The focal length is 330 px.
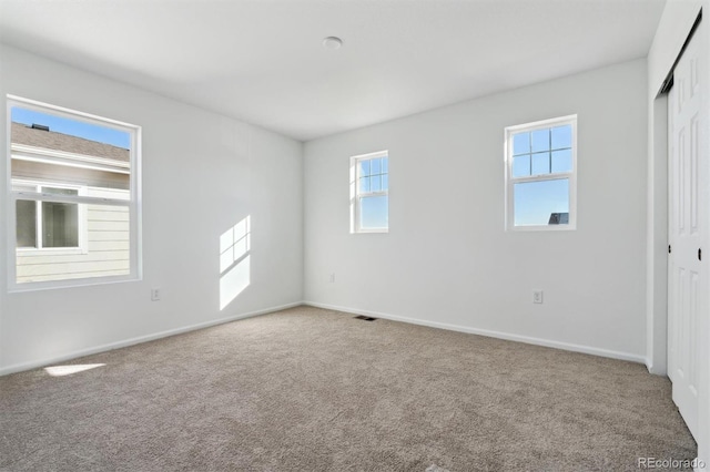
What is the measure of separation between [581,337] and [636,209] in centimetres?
121

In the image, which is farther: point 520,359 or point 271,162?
point 271,162

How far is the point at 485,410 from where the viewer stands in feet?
6.54

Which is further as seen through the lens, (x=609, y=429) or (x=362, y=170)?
(x=362, y=170)

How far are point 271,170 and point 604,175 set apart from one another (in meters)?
3.92

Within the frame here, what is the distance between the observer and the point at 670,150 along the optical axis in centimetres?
236

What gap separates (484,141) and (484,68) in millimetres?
808

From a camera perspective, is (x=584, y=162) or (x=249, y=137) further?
(x=249, y=137)

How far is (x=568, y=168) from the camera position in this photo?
10.4 ft

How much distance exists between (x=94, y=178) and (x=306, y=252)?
2.83 m

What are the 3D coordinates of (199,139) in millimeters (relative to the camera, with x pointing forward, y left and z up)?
(3879, 1835, 1143)

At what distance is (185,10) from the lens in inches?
87.4

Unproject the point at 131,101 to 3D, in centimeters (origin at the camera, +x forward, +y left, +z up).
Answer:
(330, 224, 135)

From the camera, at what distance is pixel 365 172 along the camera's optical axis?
15.6 feet

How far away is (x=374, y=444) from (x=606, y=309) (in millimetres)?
2492

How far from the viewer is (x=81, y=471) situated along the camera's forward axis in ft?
4.88

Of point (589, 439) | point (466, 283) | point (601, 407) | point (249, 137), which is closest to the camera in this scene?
point (589, 439)

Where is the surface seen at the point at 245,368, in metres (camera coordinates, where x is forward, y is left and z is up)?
(2.69, 0.89, -1.08)

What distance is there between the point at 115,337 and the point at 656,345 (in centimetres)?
465

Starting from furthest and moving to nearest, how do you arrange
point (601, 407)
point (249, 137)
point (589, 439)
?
1. point (249, 137)
2. point (601, 407)
3. point (589, 439)

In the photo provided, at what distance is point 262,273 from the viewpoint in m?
4.64

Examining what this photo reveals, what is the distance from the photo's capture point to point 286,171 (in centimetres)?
502

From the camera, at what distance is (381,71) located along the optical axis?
3023 mm
